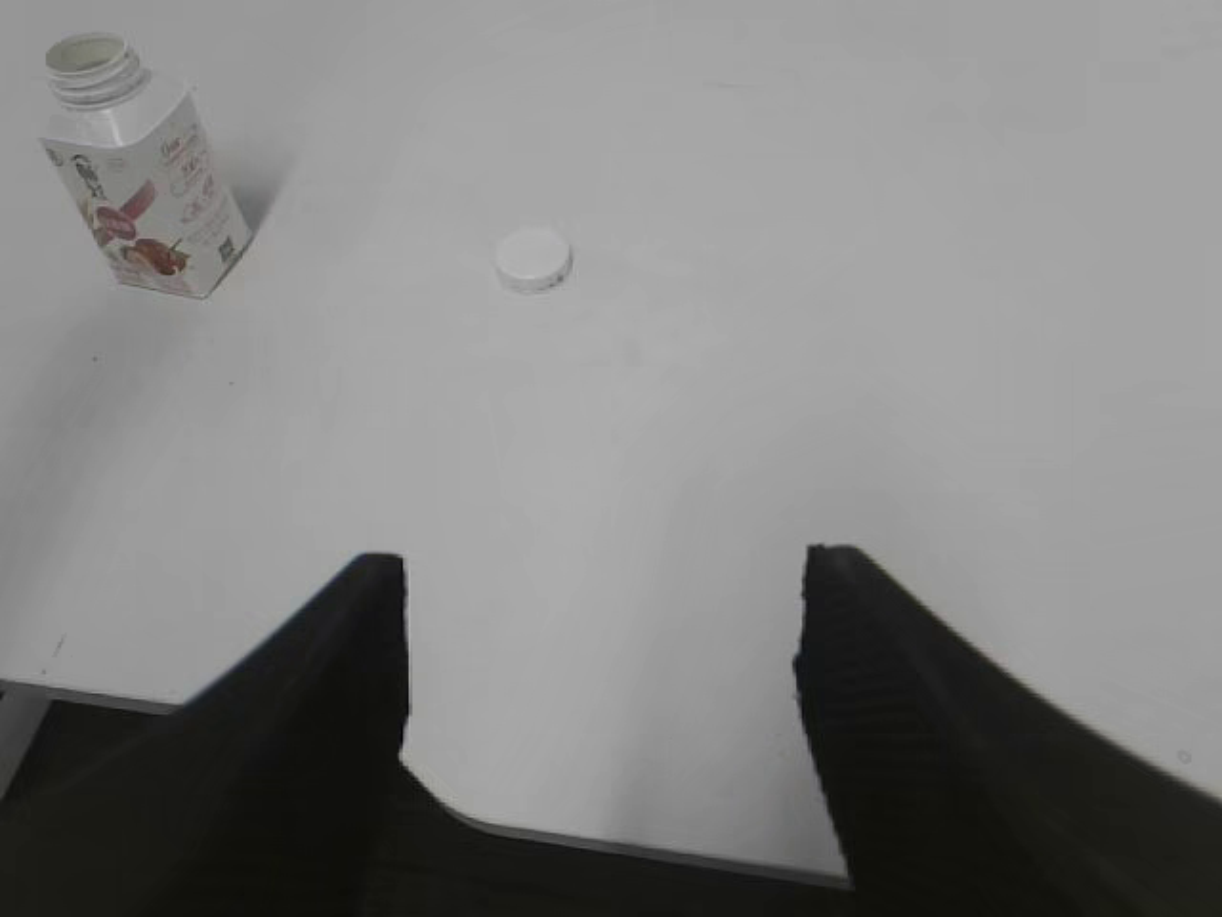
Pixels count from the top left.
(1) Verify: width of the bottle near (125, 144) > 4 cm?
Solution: yes
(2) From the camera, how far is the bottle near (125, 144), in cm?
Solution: 41.2 cm
